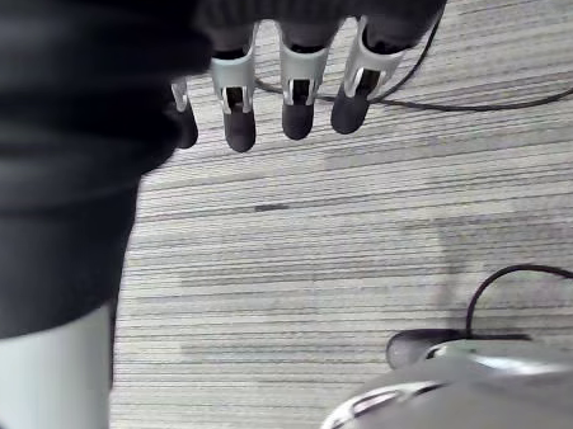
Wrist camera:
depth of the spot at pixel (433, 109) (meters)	0.59
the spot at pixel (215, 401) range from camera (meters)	0.56
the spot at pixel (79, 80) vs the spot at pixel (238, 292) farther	spot at pixel (238, 292)
